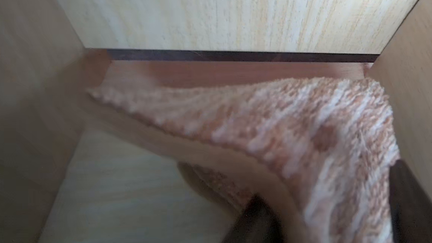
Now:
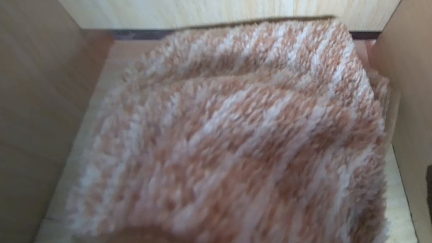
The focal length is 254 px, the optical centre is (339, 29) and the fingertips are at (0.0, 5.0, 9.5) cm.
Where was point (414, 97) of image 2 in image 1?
[413, 118]
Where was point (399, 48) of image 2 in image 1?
[398, 70]
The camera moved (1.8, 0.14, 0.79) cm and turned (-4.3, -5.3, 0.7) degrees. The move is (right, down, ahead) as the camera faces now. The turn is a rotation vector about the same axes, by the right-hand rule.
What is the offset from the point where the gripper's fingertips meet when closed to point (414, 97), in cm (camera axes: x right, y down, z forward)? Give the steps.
Match in image 1: (413, 118)
Lens distortion: small
Corrected for the turn = (413, 118) rotated by (4.3, 5.3, -0.7) degrees = (438, 98)
Parallax in x = 438 - 414 = 24 px
Pixels from centre = 438 - 339 = 99 px
Depth = (focal length * move right - pixels from centre * move ahead) / parallax = (254 * 1.8 - 99 * 0.79) / 24 = (457.2 - 78.21) / 24 = 378.99 / 24 = 15.8 cm
Right of the camera ~ 4.6 cm
Down from the camera ~ 4.0 cm
From the fingertips = (right, down, depth) - fingertips = (4.6, 4.0, 15.8) - (0.0, 5.0, 9.5) = (4.6, -1.0, 6.3) cm
Between the fingers? no
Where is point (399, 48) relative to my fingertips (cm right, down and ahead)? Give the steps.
Match in image 1: (398, 70)
Lens distortion: small
Corrected for the turn = (398, 70) rotated by (4.3, 5.3, -0.7) degrees = (423, 51)
Parallax in x = 423 - 399 = 24 px
Pixels from centre = 423 - 339 = 84 px
Depth = (focal length * move right - pixels from centre * move ahead) / parallax = (254 * 1.8 - 84 * 0.79) / 24 = (457.2 - 66.36) / 24 = 390.84 / 24 = 16.3 cm
Right of the camera = (x - centre x) * depth / focal length = (399 - 339) * 16.3 / 254 = 3.9 cm
Down from the camera = (y - centre y) * depth / focal length = (48 - 29) * 16.3 / 254 = 1.2 cm
From the fingertips = (right, down, depth) - fingertips = (3.9, 1.2, 16.3) - (0.0, 5.0, 9.5) = (3.9, -3.8, 6.8) cm
Between the fingers? no
